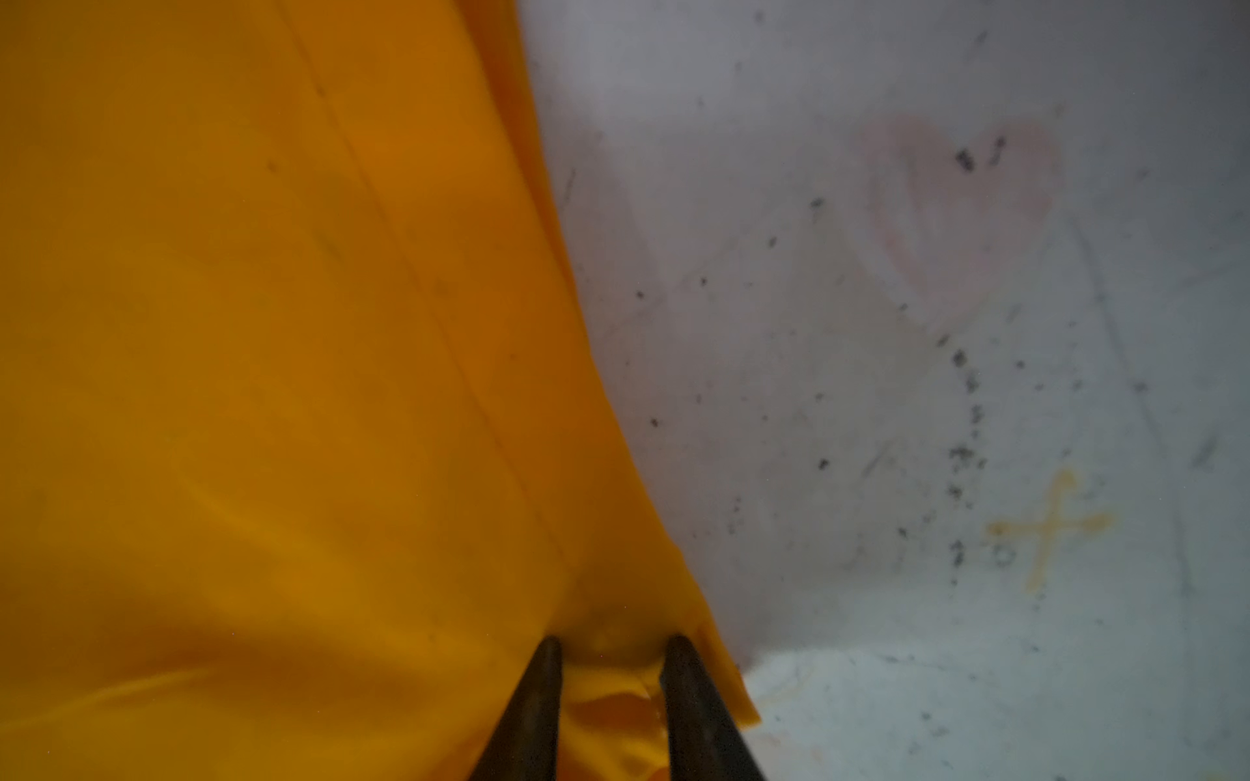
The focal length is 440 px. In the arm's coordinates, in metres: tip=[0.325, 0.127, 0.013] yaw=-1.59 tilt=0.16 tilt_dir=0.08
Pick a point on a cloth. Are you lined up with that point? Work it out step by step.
Cloth: at (323, 492)
Where the gripper would land: (608, 663)
Gap right in the picture ≈ -0.052 m
Gap up in the picture ≈ 0.039 m
Picture right, in the arm's axes = (cos(yaw), sin(yaw)) = (cos(-1.59), sin(-1.59)) = (-0.019, -1.000)
Picture up, in the arm's axes = (-sin(yaw), cos(yaw)) = (1.000, -0.019)
Move = gap right × picture right + gap up × picture up = -0.052 × (-0.019, -1.000) + 0.039 × (1.000, -0.019) = (0.040, 0.051) m
Target = tip + move = (0.325, 0.127) + (0.040, 0.051) = (0.365, 0.178) m
Length of the move = √(0.040² + 0.051²) = 0.065 m
Lined up (within 0.02 m)? 0.065 ≥ 0.02, so no
